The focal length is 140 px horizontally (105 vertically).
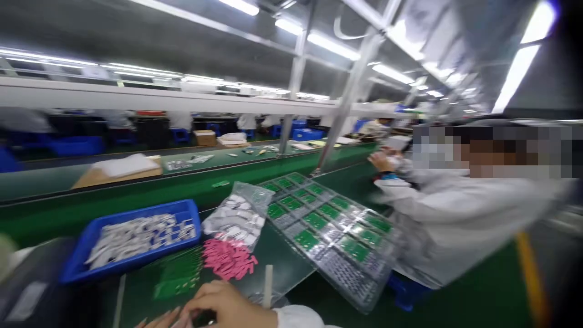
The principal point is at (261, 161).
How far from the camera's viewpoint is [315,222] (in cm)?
50.7

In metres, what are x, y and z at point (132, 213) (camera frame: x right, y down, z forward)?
(-0.375, 0.201, 0.414)

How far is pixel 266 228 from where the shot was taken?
1.621ft

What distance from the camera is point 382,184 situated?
0.653m

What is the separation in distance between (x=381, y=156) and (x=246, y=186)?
707mm

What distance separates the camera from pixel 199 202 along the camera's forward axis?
0.603 metres

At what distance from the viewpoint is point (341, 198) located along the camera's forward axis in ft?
2.093

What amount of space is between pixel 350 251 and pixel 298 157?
90.4cm

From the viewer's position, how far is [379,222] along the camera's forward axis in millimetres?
527

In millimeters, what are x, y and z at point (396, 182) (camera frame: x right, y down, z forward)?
(618, 125, 643)

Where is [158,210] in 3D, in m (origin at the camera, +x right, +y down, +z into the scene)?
(-0.326, 0.206, 0.452)

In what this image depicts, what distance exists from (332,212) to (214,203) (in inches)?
19.23

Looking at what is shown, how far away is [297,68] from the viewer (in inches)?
30.08

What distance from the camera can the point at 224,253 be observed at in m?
0.382

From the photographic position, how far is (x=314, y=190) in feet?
2.258

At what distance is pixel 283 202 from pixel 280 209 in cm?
5.0
